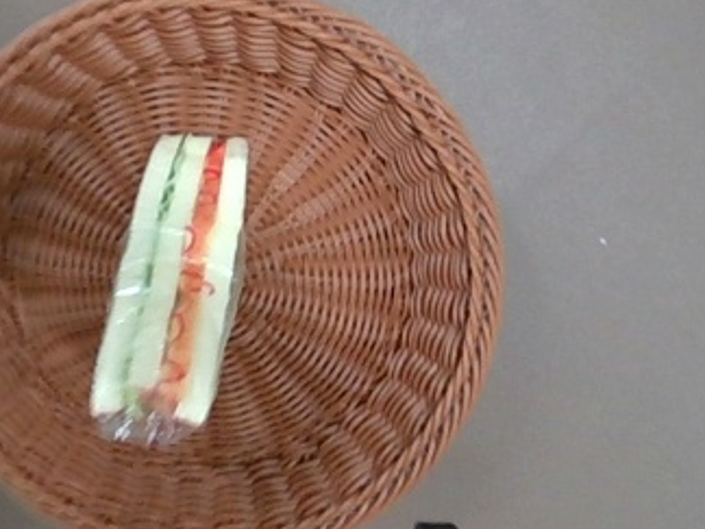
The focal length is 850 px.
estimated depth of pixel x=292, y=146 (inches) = 17.1
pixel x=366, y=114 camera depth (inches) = 16.6
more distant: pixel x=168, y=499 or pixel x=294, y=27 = pixel x=168, y=499
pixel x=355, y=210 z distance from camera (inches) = 17.4
